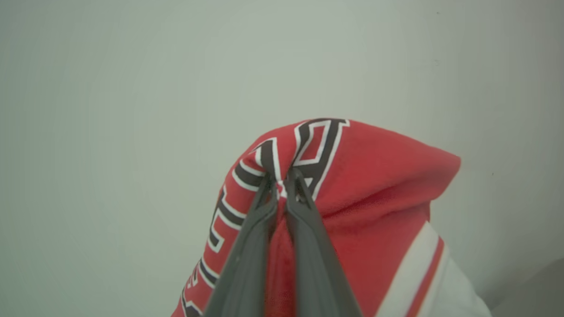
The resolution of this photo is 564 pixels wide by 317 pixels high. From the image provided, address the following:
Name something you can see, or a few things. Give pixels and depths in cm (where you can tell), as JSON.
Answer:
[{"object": "pale wall", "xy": [120, 109], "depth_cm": 37.4}, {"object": "red-and-white jersey", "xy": [375, 187]}]

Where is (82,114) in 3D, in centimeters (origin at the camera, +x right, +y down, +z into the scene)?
(-32.8, -7.4, 35.5)

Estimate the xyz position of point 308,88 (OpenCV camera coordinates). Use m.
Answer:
(0.054, -0.143, 0.466)

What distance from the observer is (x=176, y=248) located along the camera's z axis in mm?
374

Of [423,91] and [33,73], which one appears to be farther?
[423,91]

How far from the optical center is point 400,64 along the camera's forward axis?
520 mm

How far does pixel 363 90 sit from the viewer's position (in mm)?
500

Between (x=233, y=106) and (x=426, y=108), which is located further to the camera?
(x=426, y=108)

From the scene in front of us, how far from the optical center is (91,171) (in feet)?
1.18

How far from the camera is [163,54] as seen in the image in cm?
39.4

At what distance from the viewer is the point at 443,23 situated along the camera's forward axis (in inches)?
21.43

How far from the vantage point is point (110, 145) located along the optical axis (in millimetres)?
369

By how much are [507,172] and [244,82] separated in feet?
2.26

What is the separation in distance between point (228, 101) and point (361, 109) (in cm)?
28.6

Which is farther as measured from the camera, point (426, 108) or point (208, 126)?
point (426, 108)

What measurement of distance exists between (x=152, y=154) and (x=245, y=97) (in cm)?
19.8

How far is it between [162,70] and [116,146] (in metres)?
0.15

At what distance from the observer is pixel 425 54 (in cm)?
53.4
